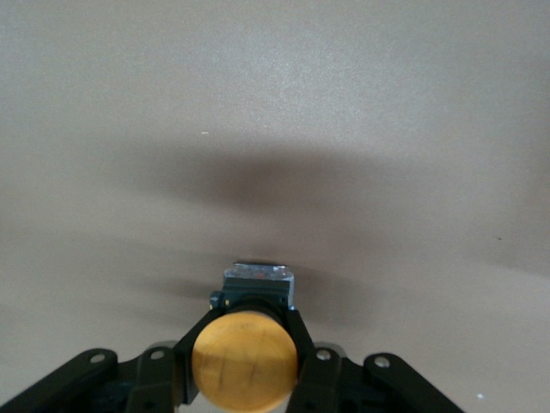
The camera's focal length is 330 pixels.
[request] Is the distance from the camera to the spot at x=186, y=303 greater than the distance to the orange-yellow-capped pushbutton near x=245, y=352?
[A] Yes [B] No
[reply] A
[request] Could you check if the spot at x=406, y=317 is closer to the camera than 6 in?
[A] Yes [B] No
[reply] B
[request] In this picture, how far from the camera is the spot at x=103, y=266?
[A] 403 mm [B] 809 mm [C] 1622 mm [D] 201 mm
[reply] D
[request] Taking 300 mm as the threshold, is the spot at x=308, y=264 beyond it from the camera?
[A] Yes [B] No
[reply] B
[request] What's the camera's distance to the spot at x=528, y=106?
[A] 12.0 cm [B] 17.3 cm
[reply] B
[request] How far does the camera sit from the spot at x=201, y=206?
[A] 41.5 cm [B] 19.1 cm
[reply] B
